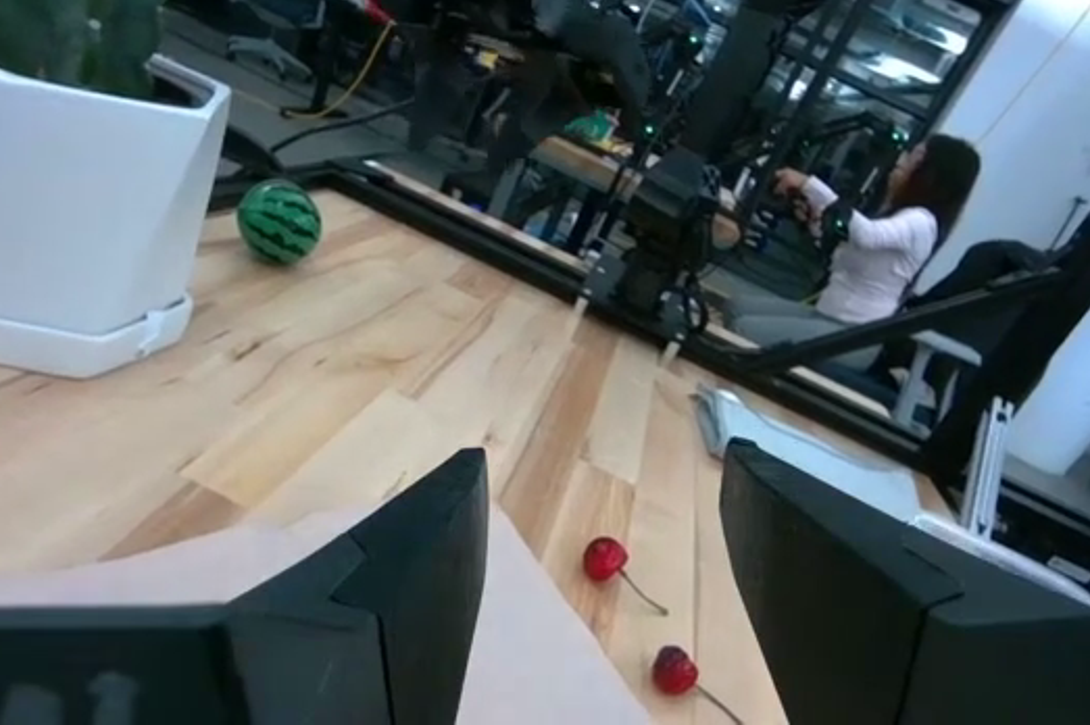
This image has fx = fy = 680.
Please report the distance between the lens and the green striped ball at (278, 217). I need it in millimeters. 506 millimeters
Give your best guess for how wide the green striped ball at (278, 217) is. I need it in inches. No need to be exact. 2 inches
